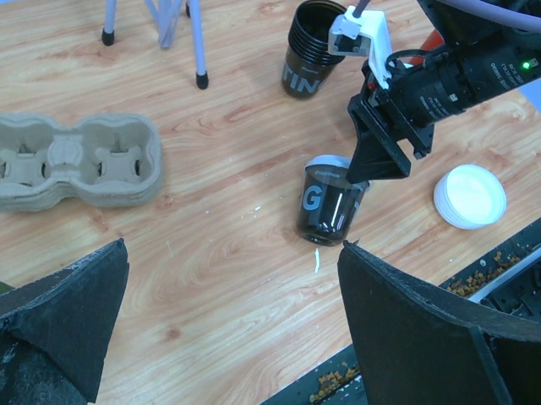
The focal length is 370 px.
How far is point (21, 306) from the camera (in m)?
0.08
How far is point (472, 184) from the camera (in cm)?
53.6
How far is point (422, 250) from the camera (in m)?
0.52
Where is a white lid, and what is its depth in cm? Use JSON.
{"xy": [470, 194], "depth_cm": 53.1}
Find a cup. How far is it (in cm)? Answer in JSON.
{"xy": [333, 196], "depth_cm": 44.8}
